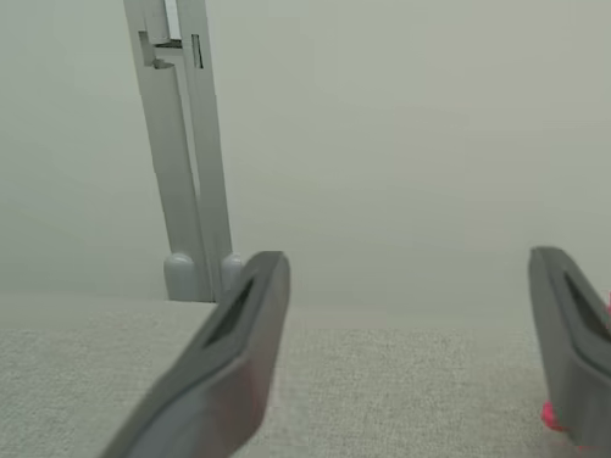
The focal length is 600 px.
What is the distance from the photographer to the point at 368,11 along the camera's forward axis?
1.946 feet

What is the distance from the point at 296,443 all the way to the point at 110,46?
1.634ft

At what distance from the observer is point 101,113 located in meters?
0.697

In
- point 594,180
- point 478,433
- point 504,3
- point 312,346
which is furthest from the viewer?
point 594,180

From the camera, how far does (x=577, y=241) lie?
66.6 cm

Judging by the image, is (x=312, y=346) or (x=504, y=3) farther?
(x=504, y=3)

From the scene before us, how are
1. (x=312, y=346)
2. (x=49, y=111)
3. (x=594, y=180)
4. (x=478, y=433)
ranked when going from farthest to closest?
1. (x=49, y=111)
2. (x=594, y=180)
3. (x=312, y=346)
4. (x=478, y=433)

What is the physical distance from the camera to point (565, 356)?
0.085 metres

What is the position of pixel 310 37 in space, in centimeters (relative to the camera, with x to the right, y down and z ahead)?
(0.6, -19.6, 61.6)

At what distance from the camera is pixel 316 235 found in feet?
2.384

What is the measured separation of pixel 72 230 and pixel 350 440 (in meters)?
0.562

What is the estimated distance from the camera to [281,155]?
0.687 metres

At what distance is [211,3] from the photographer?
621mm

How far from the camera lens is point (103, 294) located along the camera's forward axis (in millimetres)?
816

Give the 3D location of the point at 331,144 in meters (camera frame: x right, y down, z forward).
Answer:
(0.029, -0.094, 0.667)

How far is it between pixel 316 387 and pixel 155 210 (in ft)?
1.455

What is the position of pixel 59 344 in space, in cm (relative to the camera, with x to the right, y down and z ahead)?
(-15.6, 7.4, 40.7)

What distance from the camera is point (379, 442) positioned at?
1.045ft

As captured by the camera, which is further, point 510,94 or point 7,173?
point 7,173

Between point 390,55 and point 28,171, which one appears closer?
point 390,55

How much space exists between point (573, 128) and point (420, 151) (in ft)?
0.544

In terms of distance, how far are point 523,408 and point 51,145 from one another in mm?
604

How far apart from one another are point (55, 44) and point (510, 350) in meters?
0.562
